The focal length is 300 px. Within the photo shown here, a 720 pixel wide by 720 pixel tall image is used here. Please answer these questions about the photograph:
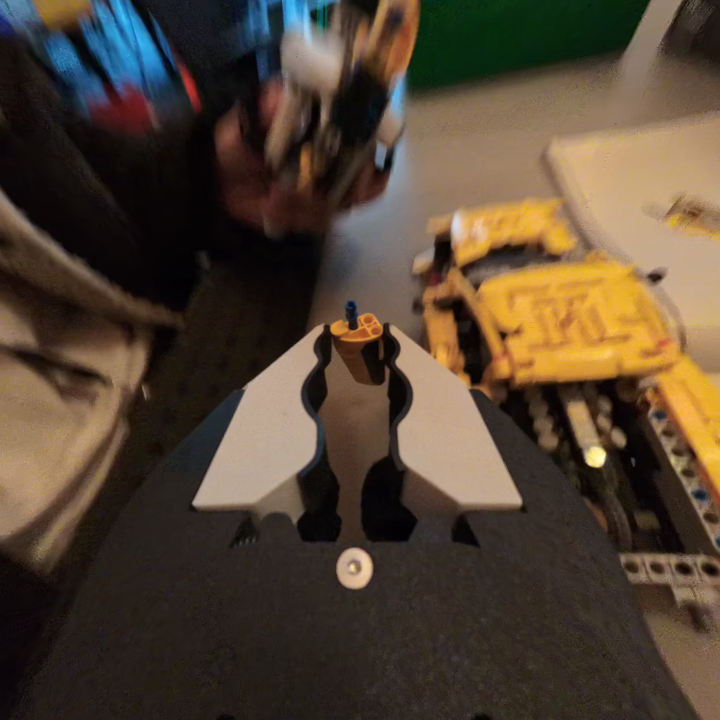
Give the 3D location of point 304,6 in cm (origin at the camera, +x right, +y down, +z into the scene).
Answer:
(-8.3, -52.8, 45.2)

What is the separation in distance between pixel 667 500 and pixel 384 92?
200mm

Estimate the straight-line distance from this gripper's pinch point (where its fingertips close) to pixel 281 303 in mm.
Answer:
116

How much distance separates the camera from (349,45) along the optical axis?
21.3cm

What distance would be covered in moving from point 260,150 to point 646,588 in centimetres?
31.2

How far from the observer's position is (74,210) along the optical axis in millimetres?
236

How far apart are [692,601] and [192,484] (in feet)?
0.56

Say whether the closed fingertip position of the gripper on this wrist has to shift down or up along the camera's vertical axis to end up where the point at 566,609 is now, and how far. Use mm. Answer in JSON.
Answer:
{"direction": "down", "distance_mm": 52}

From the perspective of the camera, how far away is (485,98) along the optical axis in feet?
1.27

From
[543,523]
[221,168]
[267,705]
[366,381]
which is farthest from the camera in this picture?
[221,168]

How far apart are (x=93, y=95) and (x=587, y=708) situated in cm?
406.7

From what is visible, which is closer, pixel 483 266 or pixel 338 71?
pixel 338 71

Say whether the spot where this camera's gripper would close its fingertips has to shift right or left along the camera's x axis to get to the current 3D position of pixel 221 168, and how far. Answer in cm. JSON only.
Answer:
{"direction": "left", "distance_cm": 11.3}

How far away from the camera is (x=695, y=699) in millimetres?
120

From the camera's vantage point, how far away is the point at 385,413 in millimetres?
203

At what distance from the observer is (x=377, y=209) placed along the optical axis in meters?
0.32

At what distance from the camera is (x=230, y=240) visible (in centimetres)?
29.2

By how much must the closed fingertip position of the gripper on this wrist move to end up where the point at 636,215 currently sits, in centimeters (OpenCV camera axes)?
(22.0, -9.9, 8.7)

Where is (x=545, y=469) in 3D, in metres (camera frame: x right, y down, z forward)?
(0.043, 0.025, 0.070)

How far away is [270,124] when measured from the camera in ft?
0.57

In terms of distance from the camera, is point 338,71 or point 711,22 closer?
point 338,71

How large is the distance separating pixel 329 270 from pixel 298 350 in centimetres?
18.7

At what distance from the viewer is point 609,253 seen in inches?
8.72

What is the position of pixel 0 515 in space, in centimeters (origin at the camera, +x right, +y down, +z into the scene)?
(-23.7, 10.2, 19.9)

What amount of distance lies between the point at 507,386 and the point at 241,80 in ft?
3.32

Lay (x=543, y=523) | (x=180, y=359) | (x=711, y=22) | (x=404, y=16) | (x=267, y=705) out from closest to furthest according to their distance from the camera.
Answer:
(x=267, y=705) → (x=543, y=523) → (x=404, y=16) → (x=180, y=359) → (x=711, y=22)

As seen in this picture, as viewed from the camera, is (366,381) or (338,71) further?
(366,381)
